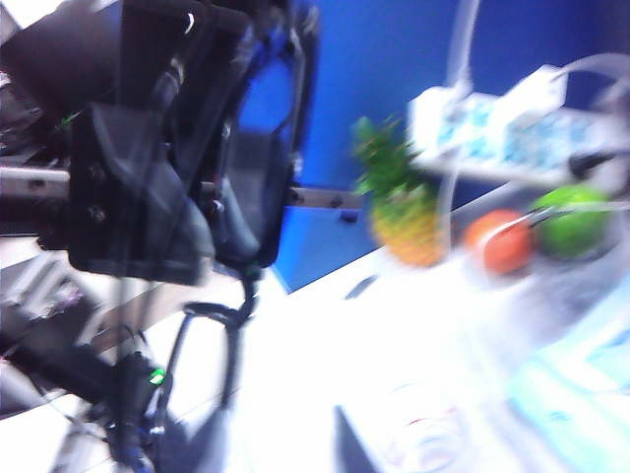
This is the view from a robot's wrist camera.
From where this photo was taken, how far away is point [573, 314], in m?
Roughly 0.484 metres.
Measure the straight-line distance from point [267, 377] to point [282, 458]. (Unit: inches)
The distance is about 4.5 inches.
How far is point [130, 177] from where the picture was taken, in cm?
It's about 14.6 centimetres away.
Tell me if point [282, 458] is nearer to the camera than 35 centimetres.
Nope
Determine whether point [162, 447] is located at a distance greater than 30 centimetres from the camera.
Yep
